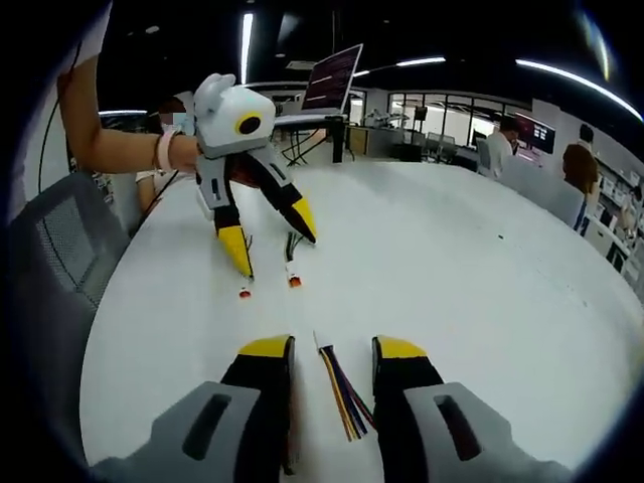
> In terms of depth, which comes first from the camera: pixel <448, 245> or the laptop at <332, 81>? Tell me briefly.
Pixel <448, 245>, I think.
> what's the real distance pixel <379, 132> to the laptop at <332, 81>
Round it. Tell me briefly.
~441 cm
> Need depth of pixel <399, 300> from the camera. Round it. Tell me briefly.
I'd say 18 cm.
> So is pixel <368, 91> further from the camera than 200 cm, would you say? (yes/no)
Yes
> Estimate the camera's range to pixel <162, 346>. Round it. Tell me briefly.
Around 12 cm.
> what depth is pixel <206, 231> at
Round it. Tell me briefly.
Roughly 27 cm.
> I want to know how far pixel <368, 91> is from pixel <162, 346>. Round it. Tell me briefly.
About 638 cm.
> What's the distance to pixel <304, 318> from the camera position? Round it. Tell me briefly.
The depth is 16 cm.
